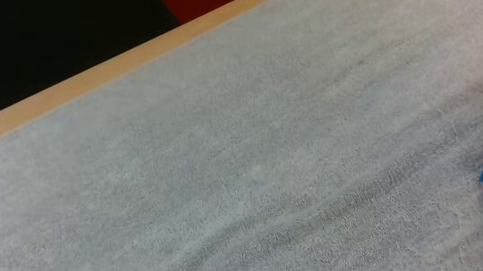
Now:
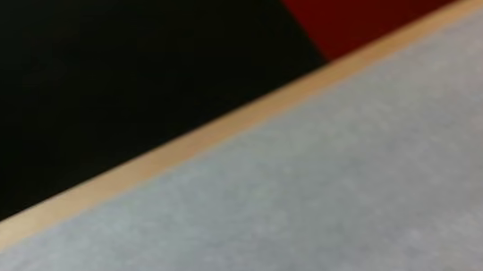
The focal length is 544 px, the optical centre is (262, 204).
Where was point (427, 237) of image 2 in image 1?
[267, 171]
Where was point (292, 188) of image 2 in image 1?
[146, 137]
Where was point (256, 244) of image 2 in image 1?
[110, 189]
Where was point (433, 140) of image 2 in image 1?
[273, 89]
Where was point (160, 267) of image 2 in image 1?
[12, 219]
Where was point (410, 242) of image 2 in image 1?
[252, 176]
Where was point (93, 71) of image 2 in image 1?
out of view
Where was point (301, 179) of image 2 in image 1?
[154, 128]
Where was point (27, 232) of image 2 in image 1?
out of view
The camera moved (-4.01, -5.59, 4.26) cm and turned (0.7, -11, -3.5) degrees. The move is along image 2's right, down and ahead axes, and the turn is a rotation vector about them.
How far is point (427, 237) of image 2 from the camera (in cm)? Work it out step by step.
In image 1: (267, 171)
Lens distortion: small
Without the rotation = (267, 171) rotated by (-0.7, 11, 3.5) degrees = (375, 181)
Shift in y = 181 − 237 = -56 px
Pixels from centre = 181 − 204 = -23 px
Depth = (focal length × move down − pixels from centre × move ahead) ÷ shift = (544 × (-5.59) − (-23) × 4.26) ÷ (-56) = (-3040.96 − (-97.98)) ÷ (-56) = -2942.98 ÷ (-56) = 52.6 cm
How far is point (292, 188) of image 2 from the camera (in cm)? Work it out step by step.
In image 1: (146, 137)
Lens distortion: small
Without the rotation = (146, 137) rotated by (-0.7, 11, 3.5) degrees = (256, 141)
Shift in y = 141 − 188 = -47 px
Pixels from centre = 141 − 204 = -63 px
Depth = (focal length × move down − pixels from centre × move ahead) ÷ shift = (544 × (-5.59) − (-63) × 4.26) ÷ (-47) = (-3040.96 − (-268.38)) ÷ (-47) = -2772.58 ÷ (-47) = 59.0 cm
